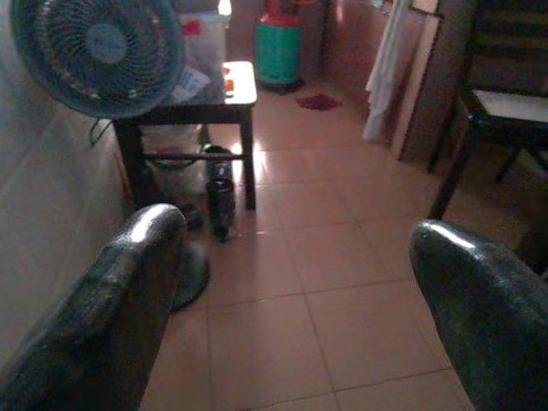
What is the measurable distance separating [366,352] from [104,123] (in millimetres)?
1010

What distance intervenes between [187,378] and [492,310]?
2.919ft

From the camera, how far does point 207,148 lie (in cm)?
133.5

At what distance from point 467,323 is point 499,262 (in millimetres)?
15

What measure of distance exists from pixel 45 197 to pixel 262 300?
0.593 m

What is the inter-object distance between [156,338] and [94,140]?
103.9cm

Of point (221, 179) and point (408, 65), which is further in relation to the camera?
point (408, 65)

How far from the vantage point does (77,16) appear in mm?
530

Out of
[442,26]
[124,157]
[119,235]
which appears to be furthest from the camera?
[442,26]

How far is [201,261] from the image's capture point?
1076mm

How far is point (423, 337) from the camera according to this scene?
92.3 centimetres

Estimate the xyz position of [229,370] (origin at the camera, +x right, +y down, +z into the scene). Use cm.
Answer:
(-11.6, 39.7, 84.4)

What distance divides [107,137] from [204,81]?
1.241ft

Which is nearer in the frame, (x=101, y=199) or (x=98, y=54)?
(x=98, y=54)

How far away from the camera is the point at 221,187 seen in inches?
43.15

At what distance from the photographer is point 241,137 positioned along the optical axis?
1113 mm

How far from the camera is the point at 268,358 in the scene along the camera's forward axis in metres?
0.869

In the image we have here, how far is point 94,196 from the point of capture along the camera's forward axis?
0.947 metres

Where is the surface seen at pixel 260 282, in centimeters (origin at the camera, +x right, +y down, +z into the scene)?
(-4.8, 22.7, 104.8)

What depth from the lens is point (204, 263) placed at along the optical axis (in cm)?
107.3

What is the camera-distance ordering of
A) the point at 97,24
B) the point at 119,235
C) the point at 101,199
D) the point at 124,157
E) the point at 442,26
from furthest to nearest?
the point at 442,26
the point at 101,199
the point at 124,157
the point at 97,24
the point at 119,235

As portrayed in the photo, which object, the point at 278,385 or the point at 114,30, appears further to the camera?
the point at 278,385

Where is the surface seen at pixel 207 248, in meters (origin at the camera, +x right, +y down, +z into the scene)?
(-0.228, 0.140, 1.152)
